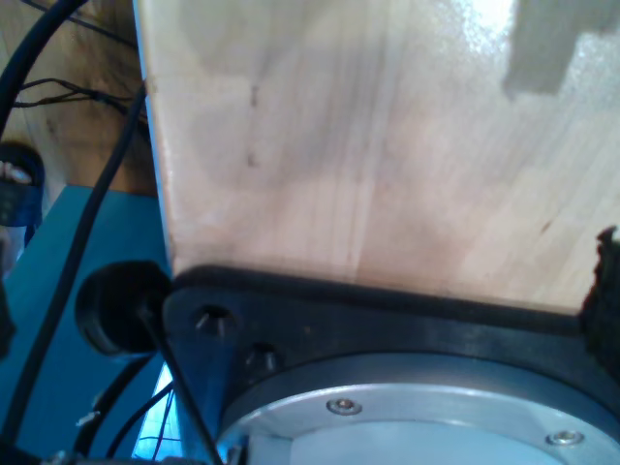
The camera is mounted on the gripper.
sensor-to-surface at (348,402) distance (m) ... 0.14
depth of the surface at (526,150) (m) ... 0.10
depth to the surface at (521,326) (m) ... 0.13
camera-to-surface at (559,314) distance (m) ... 0.13
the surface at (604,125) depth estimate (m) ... 0.10
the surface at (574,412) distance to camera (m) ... 0.14
